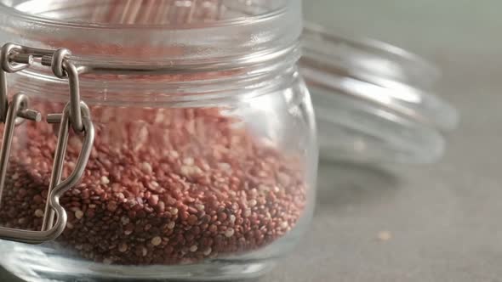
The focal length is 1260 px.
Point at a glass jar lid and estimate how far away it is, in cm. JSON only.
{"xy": [374, 99], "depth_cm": 43.1}
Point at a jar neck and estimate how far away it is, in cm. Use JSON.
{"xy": [166, 85], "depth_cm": 31.9}
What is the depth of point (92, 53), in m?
0.31
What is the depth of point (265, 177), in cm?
32.8
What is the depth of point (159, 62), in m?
0.31
